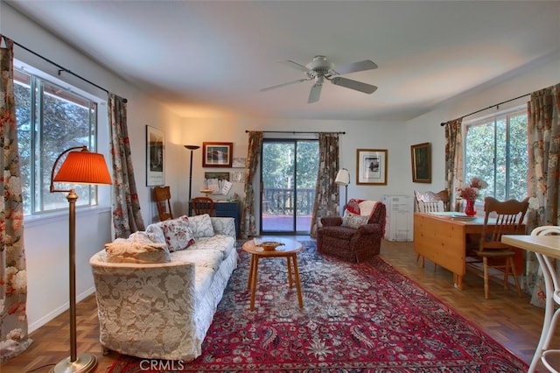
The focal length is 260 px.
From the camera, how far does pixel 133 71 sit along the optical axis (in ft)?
10.1

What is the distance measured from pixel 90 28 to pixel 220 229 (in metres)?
2.49

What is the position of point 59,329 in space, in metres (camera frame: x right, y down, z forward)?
(-1.77, 1.15, 2.11)

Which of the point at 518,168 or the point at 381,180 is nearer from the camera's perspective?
the point at 518,168

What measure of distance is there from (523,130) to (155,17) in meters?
4.02

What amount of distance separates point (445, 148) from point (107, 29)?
4.61 m

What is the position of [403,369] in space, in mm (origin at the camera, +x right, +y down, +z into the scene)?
(786, 1164, 1672)

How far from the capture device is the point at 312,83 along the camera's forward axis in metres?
3.40

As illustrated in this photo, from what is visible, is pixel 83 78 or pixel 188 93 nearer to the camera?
pixel 83 78

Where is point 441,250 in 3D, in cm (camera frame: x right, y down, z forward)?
(191, 76, 311)

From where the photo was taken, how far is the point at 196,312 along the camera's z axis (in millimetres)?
1797

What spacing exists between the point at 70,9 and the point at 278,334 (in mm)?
2892

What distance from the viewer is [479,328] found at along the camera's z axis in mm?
2123

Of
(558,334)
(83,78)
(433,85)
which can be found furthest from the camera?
(433,85)

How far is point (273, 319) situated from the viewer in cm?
224

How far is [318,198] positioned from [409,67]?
2977 millimetres

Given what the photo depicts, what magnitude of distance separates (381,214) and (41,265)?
3991 millimetres

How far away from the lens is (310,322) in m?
2.19

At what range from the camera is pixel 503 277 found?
3.15 m

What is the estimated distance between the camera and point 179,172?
211 inches

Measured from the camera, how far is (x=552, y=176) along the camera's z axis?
253cm

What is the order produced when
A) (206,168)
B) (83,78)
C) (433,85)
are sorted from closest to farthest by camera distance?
(83,78)
(433,85)
(206,168)

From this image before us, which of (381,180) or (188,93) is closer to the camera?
(188,93)
